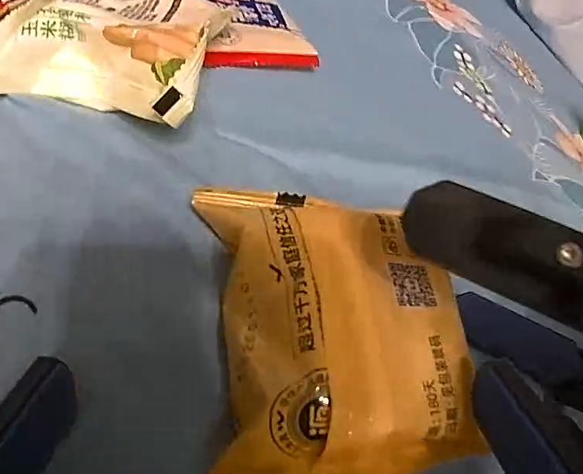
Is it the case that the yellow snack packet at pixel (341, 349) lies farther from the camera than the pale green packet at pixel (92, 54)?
no
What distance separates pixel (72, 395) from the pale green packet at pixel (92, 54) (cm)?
11.2 centimetres
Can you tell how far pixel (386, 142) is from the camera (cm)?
22.1 centimetres
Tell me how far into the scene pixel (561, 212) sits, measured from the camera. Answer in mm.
265 millimetres
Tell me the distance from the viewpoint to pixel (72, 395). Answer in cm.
9.7 centimetres
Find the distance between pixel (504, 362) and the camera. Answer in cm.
10.1 centimetres
